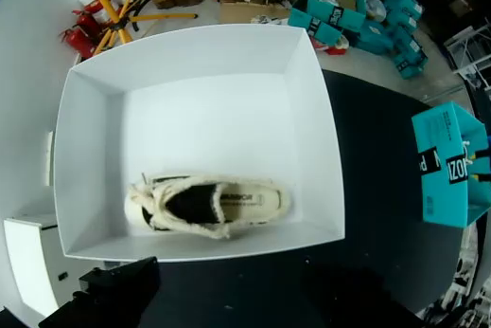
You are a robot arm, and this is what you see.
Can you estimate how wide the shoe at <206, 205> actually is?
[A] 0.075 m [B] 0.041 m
[A]
